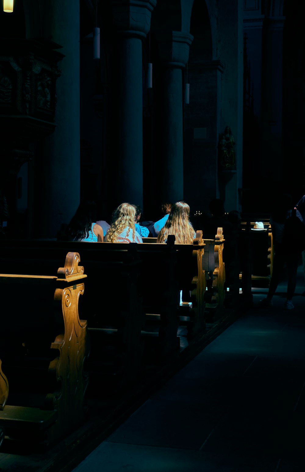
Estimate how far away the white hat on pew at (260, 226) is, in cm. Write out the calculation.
Opposite edges: (251, 229), (267, 229)
True size ≈ 29.1 cm
Apparent size = 267 − 251 = 16 px
Focal length ≈ 620 px
Distance = focal length × true size ÷ apparent size = 620 × 29.1 ÷ 16 = 1127.6 cm
